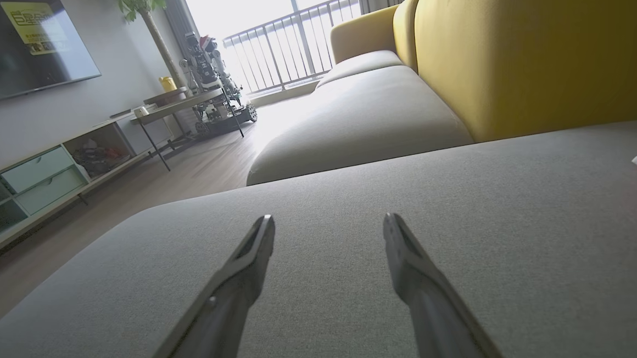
From where the picture was taken, pixel (523, 221) is about 24 centimetres away.
For pixel (71, 167) versus pixel (485, 263), the deeper object is pixel (71, 167).
The distance between the camera and pixel (16, 248) comes out to 180 centimetres.
